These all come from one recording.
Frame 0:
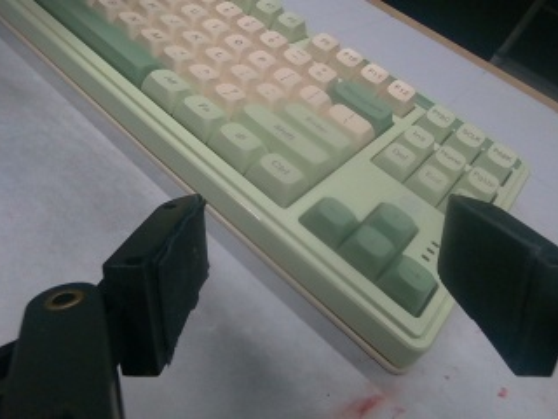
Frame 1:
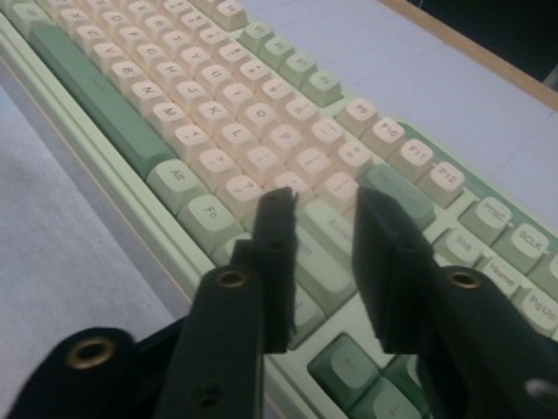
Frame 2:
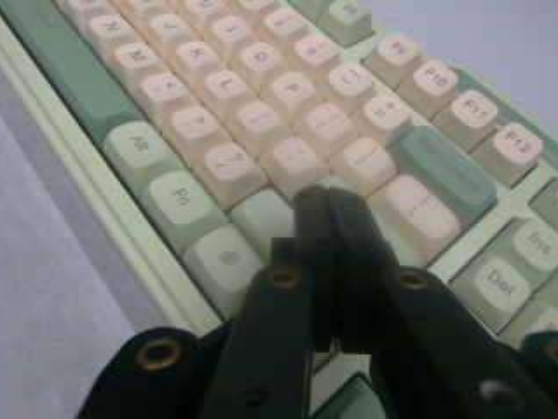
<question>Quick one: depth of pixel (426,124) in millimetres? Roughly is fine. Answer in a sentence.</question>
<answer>The distance from the camera to pixel (426,124) comes out to 136 mm.</answer>
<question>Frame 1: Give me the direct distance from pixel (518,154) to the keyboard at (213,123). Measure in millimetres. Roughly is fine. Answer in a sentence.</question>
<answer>The actual distance between pixel (518,154) and the keyboard at (213,123) is close to 231 mm.</answer>
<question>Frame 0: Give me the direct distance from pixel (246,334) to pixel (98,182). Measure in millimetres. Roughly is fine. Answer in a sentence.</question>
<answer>The direct distance between pixel (246,334) and pixel (98,182) works out to 91 mm.</answer>
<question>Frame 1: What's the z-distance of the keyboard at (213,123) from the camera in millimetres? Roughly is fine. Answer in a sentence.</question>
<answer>The camera sees the keyboard at (213,123) at a depth of 182 mm.</answer>
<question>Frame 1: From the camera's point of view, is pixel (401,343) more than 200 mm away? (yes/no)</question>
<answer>no</answer>
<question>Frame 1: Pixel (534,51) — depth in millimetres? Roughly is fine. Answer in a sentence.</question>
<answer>Relative to the camera, pixel (534,51) sits at a depth of 1361 mm.</answer>
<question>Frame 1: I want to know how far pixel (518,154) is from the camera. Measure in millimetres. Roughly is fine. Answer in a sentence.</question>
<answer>From where the picture was taken, pixel (518,154) is about 275 mm away.</answer>
